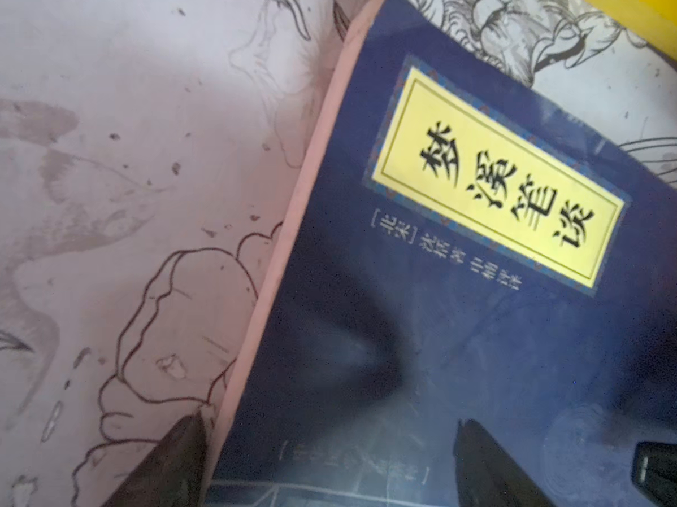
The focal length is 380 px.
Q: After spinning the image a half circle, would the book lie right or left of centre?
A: left
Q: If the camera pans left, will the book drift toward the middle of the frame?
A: no
